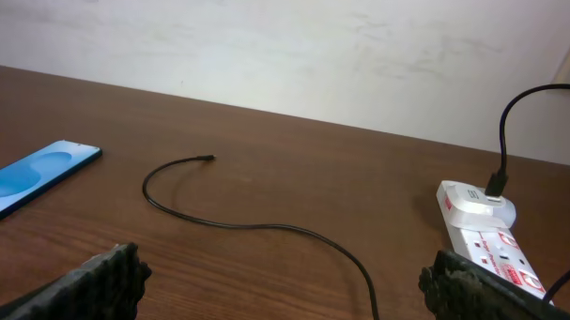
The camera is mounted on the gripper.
find the forward offset of the phone near (21, 182) from the fingertips along the gripper's pointing direction I'd say 233 mm.
If you want to line up with the phone near (21, 182), is it a left or a right move? Hmm, left.
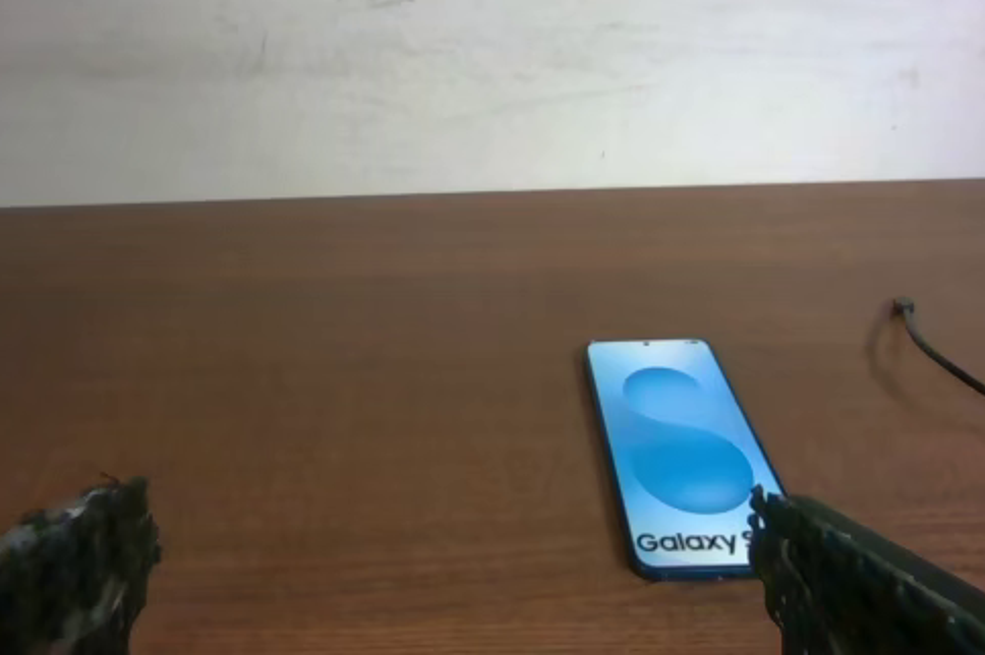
find the forward offset of the phone near (690, 462) from the fingertips along the gripper's pointing direction I'd say 179 mm.
If you want to line up with the phone near (690, 462), is it a left or a right move? Hmm, right.
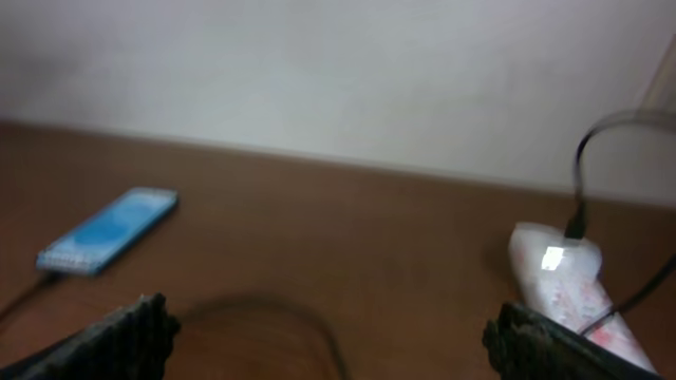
find the forward offset of the phone near (78, 254) from the fingertips along the gripper's pointing direction I'd say 227 mm.
If you want to line up with the phone near (78, 254), is it a left or a right move? Hmm, left.
